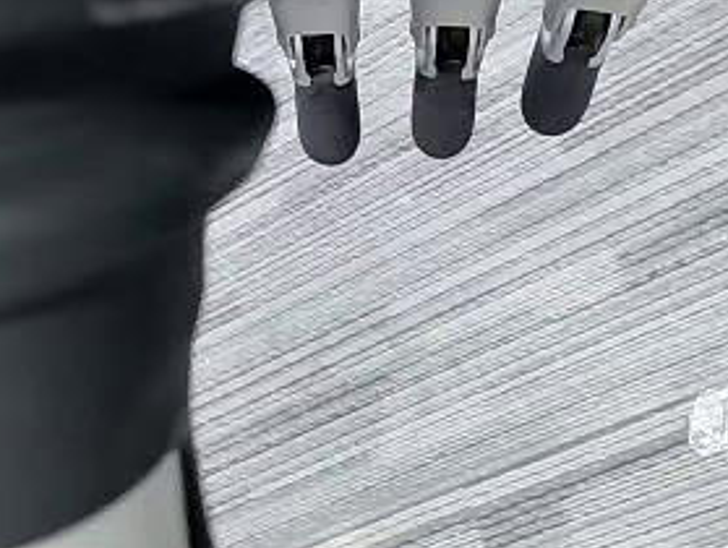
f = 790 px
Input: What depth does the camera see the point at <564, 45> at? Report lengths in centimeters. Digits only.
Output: 14.0
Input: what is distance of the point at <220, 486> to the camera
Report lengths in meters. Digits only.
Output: 0.715
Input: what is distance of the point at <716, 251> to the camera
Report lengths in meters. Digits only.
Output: 0.544
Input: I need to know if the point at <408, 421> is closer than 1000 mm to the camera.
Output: yep
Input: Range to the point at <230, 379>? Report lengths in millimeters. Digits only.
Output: 715
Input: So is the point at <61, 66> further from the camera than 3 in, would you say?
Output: nope
